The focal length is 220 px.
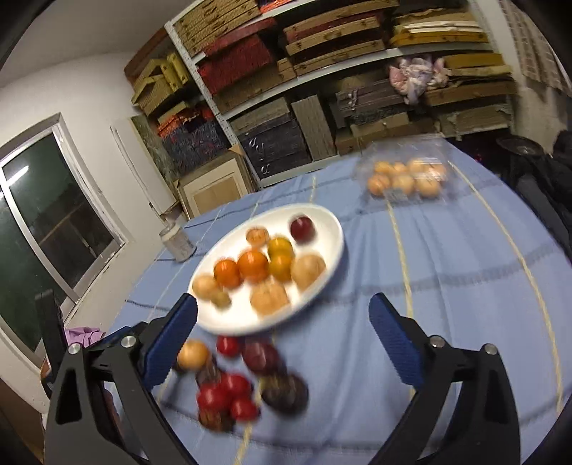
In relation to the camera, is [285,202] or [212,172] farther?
[212,172]

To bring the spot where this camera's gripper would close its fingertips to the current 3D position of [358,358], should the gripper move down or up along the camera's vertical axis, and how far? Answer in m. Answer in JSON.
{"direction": "down", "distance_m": 0.080}

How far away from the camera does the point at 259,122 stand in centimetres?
123.5

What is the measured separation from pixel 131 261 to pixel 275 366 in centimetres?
146.1

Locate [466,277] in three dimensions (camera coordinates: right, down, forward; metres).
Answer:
(0.199, 0.046, 0.173)

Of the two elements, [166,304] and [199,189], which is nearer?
[166,304]

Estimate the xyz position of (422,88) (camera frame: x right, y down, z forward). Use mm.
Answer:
(711, -747, 754)

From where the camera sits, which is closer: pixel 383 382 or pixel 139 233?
pixel 383 382

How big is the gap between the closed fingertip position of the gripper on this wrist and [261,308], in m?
0.124

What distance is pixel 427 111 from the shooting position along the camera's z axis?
90.7 centimetres

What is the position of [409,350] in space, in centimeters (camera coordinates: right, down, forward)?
(4.9, 4.4, 6.5)

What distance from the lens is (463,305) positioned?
0.154m

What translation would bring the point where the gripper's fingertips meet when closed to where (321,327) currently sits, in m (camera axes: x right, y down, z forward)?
(0.041, 0.064, 0.094)

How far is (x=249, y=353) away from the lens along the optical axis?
19.2cm

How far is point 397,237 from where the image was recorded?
10.74 inches

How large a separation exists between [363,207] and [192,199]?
1459 millimetres

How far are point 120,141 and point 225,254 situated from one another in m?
1.502

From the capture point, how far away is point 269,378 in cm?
17.7

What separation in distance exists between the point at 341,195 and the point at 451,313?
317 mm

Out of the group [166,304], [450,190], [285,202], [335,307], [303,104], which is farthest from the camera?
[303,104]

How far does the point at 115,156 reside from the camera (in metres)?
1.155

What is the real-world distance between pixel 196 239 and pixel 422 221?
1.825 ft

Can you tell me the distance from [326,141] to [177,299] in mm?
1190

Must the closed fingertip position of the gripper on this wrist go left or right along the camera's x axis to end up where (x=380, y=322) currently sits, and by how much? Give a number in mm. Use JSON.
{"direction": "right", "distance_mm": 48}

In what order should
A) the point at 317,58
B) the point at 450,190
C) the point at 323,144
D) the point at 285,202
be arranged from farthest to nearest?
the point at 323,144
the point at 317,58
the point at 285,202
the point at 450,190

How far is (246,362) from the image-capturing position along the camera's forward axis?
190 millimetres

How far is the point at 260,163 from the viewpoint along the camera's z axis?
4.590ft
